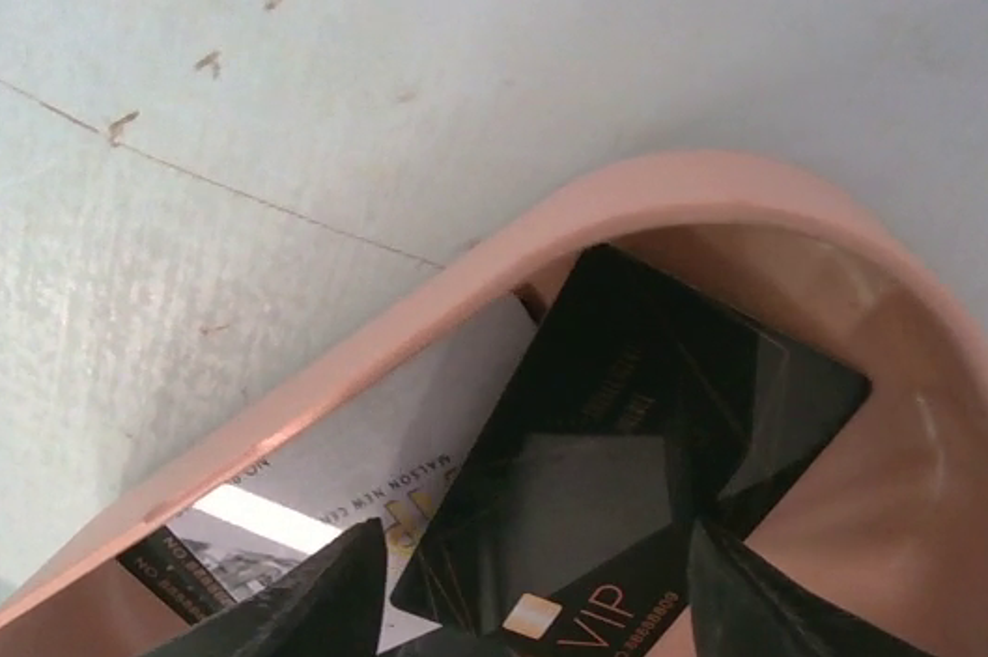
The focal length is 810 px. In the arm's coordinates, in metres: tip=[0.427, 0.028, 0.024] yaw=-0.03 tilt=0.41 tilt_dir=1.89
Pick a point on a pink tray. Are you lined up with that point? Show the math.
Pink tray: at (917, 531)
Where the gripper would land: (534, 539)
Offset right in the picture: about 0.068 m
Offset up in the picture: about 0.006 m
Picture right, in the arm's axes = (cos(yaw), sin(yaw)) = (cos(-0.03), sin(-0.03)) = (1.000, -0.030)
Picture up, in the arm's axes = (-sin(yaw), cos(yaw)) = (0.030, 1.000)
Move = offset right * picture right + offset up * picture up = 0.068 * (1.000, -0.030) + 0.006 * (0.030, 1.000) = (0.068, 0.004) m
Target = tip + move = (0.427, 0.028) + (0.068, 0.004) = (0.495, 0.032) m
Distance to move = sqrt(0.068^2 + 0.004^2) = 0.068 m
Lined up (within 0.02 m)? 0.068 >= 0.02, so no
